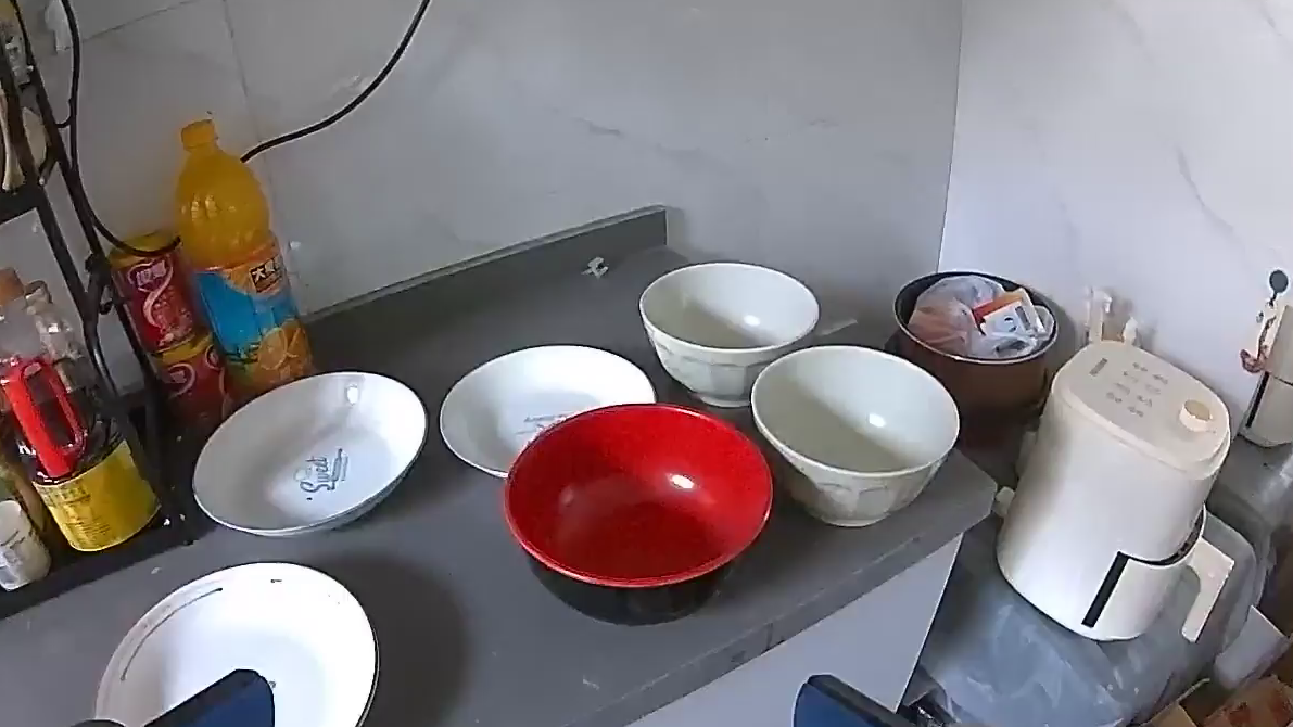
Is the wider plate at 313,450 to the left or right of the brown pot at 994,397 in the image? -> left
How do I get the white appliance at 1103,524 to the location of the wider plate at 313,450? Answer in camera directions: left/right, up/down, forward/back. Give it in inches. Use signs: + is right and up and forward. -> [-28.9, +2.7, +2.2]
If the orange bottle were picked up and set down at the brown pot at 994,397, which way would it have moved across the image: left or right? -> right
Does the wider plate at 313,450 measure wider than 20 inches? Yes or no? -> No.
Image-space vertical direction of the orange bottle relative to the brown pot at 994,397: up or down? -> up
